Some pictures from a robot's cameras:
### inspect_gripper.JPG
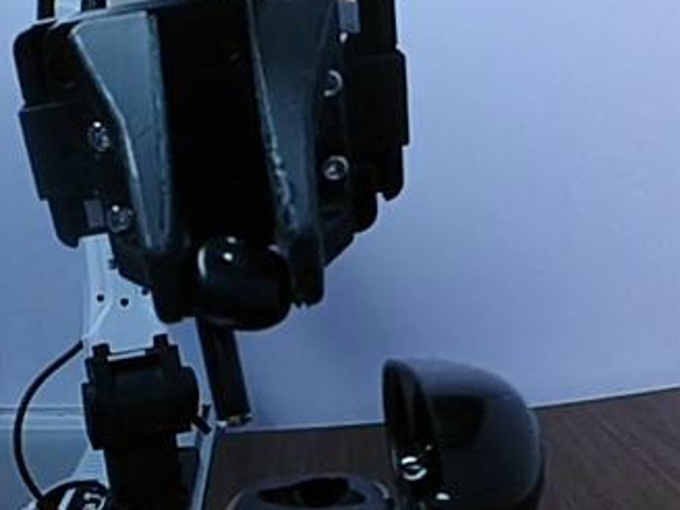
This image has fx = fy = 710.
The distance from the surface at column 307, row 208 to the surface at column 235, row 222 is 71 millimeters.
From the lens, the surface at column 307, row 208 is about 113 millimeters away.
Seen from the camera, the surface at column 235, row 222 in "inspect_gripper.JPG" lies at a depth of 180 millimeters.
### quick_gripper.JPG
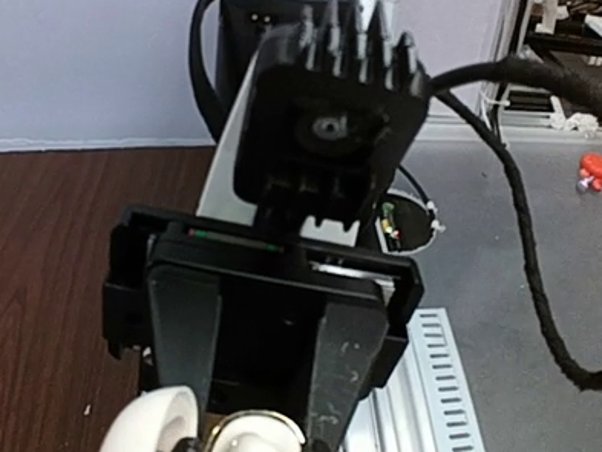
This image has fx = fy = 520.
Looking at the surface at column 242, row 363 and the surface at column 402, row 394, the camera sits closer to the surface at column 242, row 363.
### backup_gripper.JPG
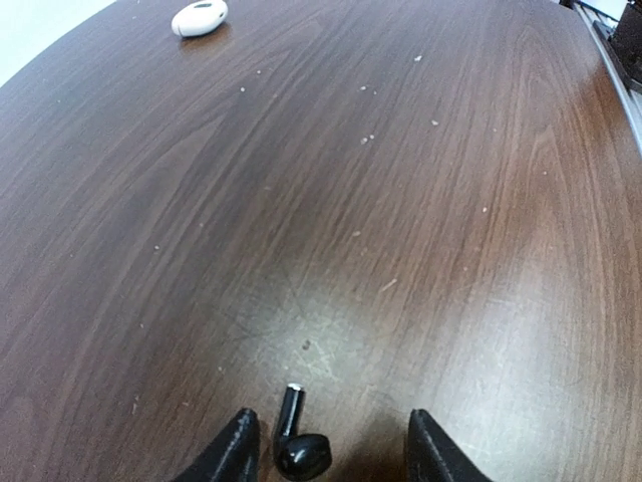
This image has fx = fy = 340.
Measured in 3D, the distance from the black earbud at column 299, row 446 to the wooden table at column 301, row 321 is 44 millimeters.
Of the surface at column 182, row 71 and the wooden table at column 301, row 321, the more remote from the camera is the surface at column 182, row 71.
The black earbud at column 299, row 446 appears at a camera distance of 90 millimeters.
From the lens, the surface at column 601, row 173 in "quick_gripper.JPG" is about 614 millimeters away.
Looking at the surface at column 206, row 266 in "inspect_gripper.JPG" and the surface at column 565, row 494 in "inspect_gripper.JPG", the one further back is the surface at column 565, row 494 in "inspect_gripper.JPG".
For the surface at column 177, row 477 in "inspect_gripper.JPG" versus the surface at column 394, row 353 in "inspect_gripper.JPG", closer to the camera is the surface at column 177, row 477 in "inspect_gripper.JPG".
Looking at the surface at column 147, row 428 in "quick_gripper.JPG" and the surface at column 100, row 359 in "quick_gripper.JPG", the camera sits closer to the surface at column 147, row 428 in "quick_gripper.JPG".
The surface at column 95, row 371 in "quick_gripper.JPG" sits 400 millimeters from the camera.
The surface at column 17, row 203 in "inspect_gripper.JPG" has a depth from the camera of 704 millimeters.
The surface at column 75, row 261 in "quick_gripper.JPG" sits 488 millimeters from the camera.
